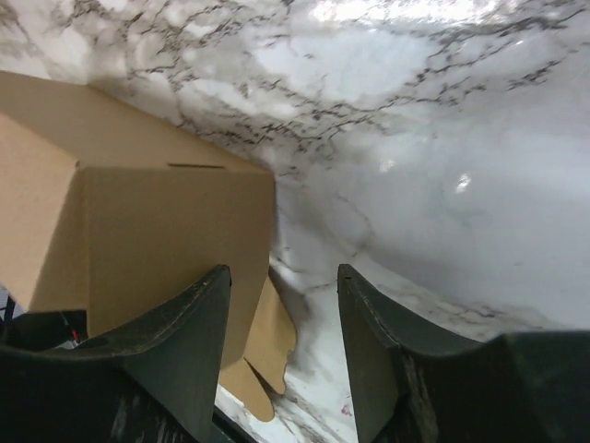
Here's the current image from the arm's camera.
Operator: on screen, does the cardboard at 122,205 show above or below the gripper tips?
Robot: The cardboard at 122,205 appears above the gripper tips in the picture.
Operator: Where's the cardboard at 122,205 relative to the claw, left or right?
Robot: I'm going with left.
